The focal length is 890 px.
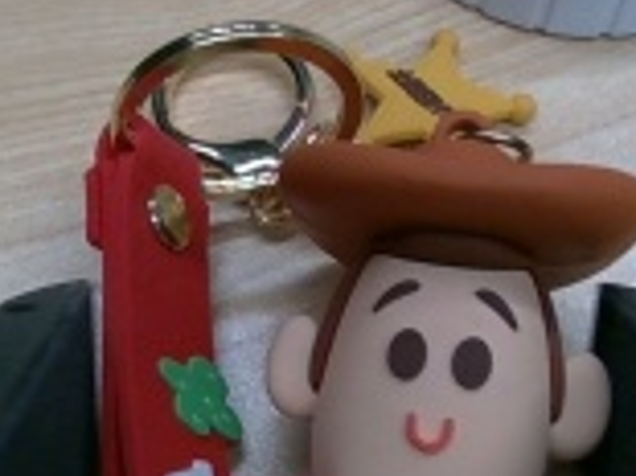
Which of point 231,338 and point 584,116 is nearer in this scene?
point 231,338

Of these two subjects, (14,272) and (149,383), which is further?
(14,272)

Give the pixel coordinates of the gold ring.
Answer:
[223, 96]

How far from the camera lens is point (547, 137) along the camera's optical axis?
133mm

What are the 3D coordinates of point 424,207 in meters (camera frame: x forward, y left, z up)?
(0.089, -0.010, 0.003)

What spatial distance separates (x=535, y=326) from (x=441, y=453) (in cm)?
1.5

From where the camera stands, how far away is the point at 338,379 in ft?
0.304

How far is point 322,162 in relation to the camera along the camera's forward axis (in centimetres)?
8.3

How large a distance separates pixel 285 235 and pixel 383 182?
3.9cm

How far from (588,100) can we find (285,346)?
0.067m

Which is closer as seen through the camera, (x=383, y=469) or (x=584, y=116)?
(x=383, y=469)

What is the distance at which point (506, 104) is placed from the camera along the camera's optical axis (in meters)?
0.129

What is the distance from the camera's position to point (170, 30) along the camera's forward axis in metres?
0.142

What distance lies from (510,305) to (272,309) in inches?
1.45

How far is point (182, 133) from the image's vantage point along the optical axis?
0.426 ft

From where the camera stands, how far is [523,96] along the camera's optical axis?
0.429ft

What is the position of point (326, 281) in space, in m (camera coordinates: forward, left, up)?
(0.120, -0.001, -0.006)

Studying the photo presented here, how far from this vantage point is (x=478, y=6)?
14.4 centimetres
